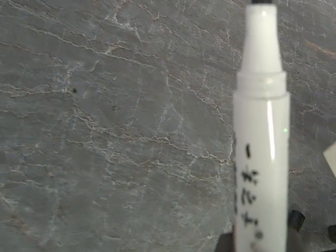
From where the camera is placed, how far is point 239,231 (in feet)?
0.225

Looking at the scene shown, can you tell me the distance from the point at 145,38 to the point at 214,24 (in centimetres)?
7.8

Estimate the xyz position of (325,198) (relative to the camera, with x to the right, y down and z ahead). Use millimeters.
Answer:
(169, 75, 283)

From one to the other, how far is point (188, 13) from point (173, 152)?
0.138m

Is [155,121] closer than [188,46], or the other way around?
[155,121]

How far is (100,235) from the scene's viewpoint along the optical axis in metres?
0.233

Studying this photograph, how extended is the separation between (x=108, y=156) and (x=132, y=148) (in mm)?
18

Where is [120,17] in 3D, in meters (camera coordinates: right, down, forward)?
(-0.041, -0.094, 0.275)

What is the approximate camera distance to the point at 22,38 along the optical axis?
25.2 cm

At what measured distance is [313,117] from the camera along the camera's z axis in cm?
30.4

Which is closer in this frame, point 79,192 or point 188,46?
point 79,192

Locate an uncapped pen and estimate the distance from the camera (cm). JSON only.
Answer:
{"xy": [262, 125], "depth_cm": 6.0}

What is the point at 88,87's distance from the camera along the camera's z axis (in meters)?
0.254

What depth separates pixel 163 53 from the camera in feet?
0.908

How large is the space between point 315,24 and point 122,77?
266 millimetres

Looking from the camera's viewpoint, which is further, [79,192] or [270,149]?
[79,192]

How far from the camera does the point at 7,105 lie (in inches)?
9.42

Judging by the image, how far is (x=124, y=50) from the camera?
0.882ft
